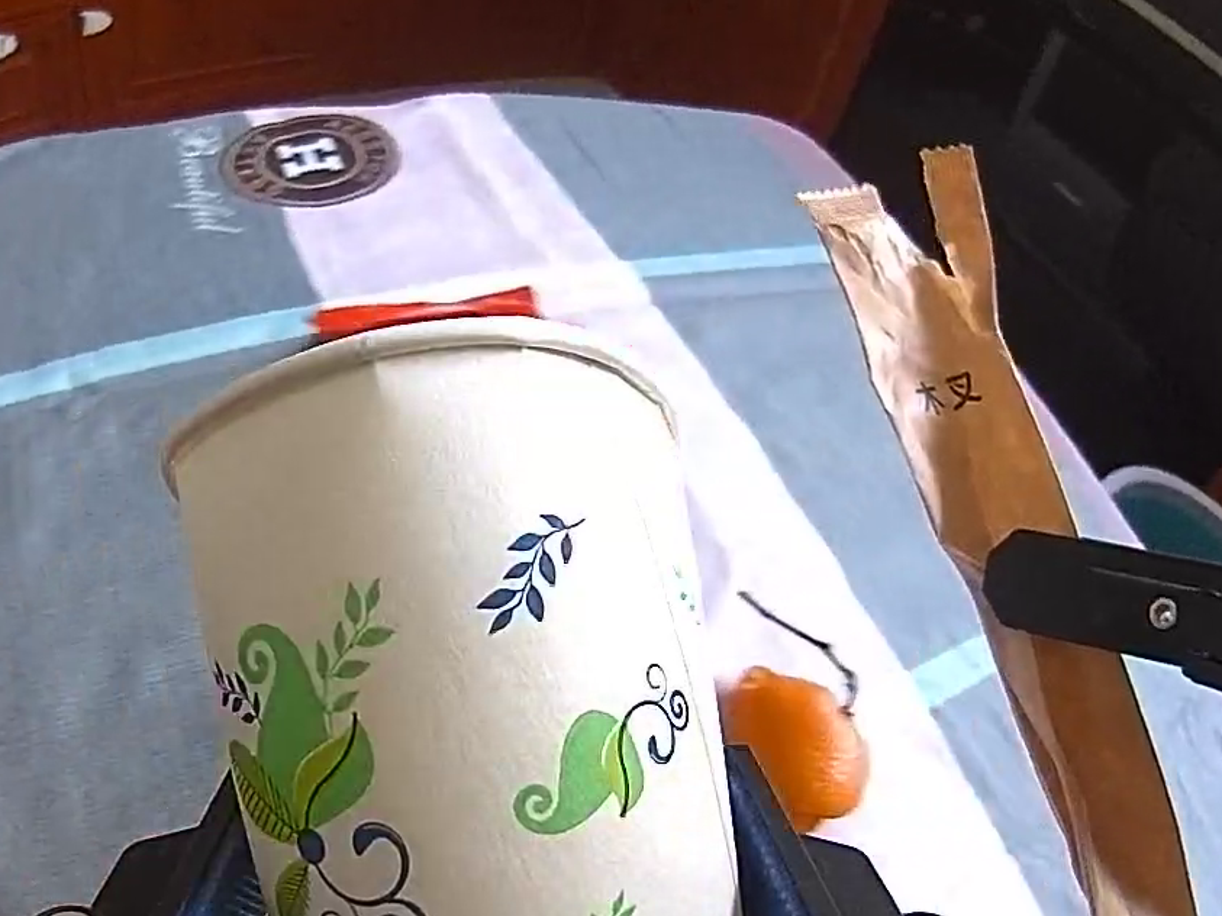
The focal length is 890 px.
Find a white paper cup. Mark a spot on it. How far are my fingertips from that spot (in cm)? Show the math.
Where the fingertips would meet: at (488, 775), depth ≈ 13.1 cm
White paper cup: at (447, 587), depth ≈ 8.1 cm
Ahead = object depth − fingertip depth = 8.1 − 13.1 = -5.0 cm
Right of the fingertips ≈ -0.4 cm
Down from the fingertips ≈ -3.1 cm
Distance = √(ahead² + right² + down²) = √((-5.0)² + (-0.4)² + (-3.1)²) = 5.9 cm
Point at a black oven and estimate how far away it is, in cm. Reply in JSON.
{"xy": [1196, 194], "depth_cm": 56.9}
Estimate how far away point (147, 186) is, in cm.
36.1
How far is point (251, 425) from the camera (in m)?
0.087
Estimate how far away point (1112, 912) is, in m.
0.133
